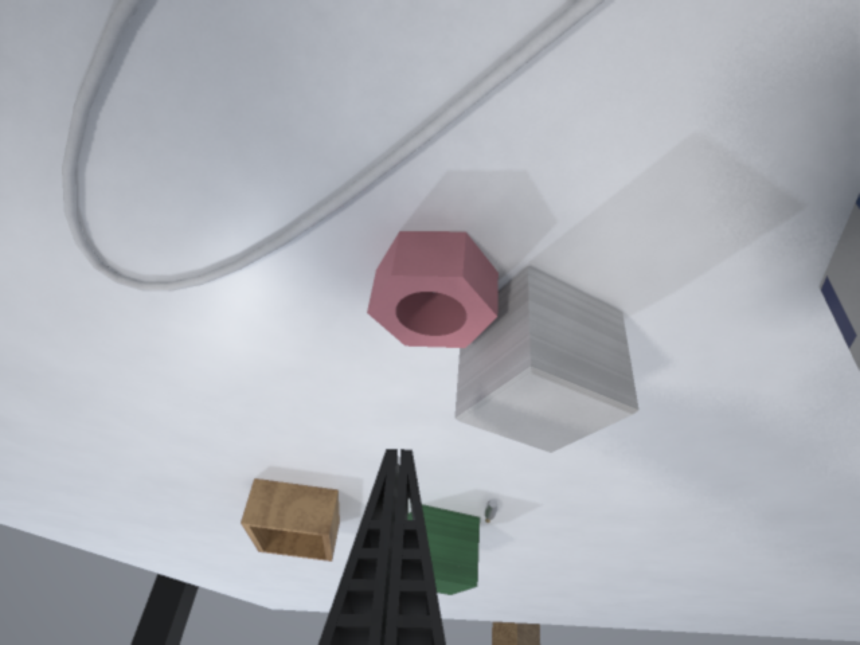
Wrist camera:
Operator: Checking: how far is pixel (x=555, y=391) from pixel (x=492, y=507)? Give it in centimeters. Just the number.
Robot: 23.6
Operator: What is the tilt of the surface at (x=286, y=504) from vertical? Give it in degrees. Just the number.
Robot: 0
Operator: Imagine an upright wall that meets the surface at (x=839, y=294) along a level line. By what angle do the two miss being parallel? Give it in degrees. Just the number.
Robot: 0
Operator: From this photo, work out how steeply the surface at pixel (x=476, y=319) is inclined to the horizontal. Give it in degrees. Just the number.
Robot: 0
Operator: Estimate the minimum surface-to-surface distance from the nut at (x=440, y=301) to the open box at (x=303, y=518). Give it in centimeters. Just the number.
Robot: 24.0
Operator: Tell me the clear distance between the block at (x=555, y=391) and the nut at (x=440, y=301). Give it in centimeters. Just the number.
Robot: 0.5
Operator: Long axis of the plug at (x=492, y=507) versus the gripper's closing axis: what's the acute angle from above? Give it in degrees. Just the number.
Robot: 89
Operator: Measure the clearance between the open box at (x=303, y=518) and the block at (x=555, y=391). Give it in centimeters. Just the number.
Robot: 23.4
